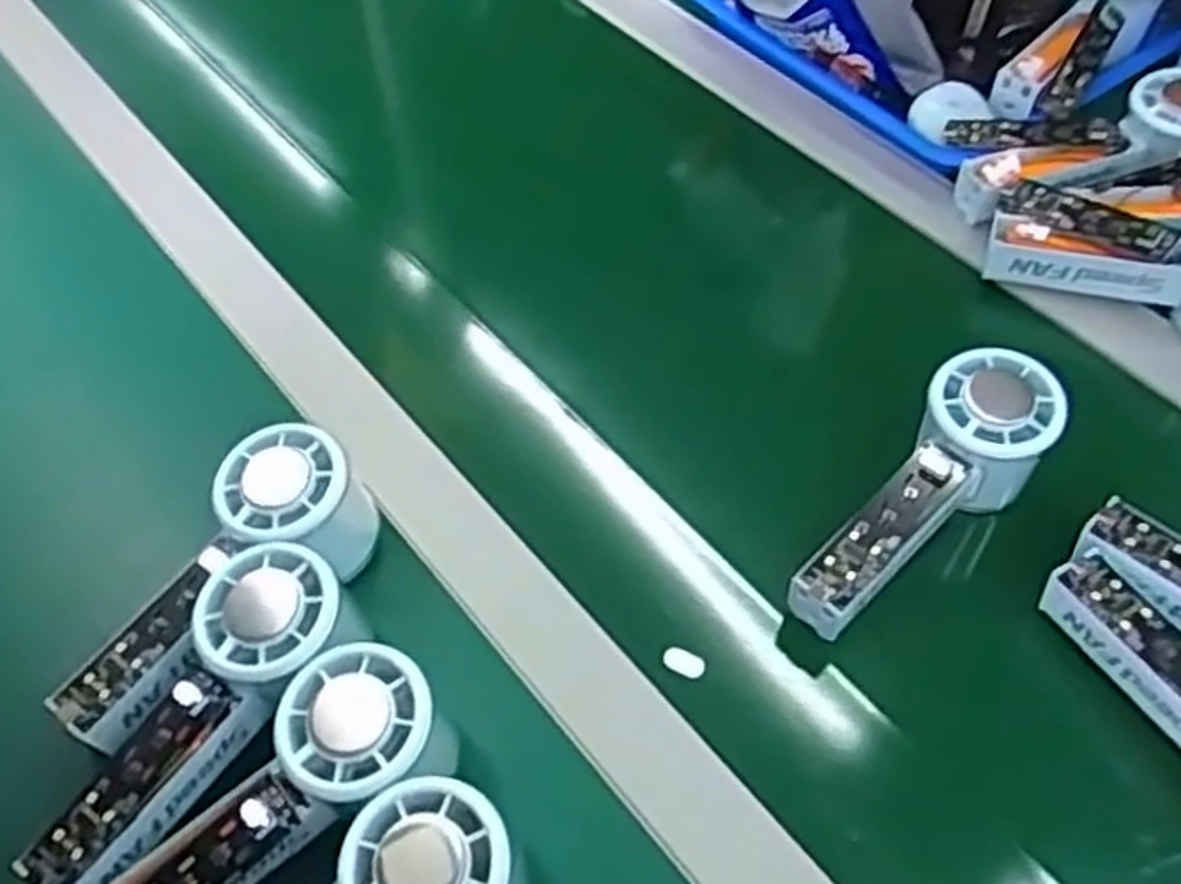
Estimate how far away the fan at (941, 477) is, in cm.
48.6
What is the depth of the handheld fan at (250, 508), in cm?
45.2
